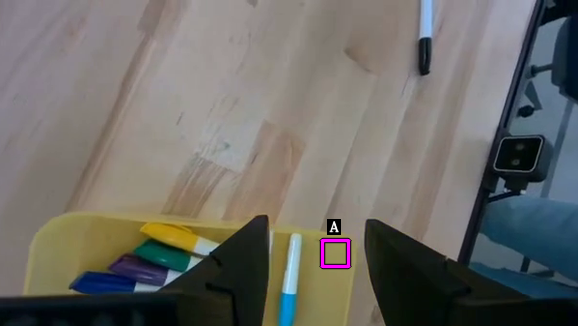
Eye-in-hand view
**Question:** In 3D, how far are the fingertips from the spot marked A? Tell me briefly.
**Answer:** About 13.6 cm from the spot marked A.

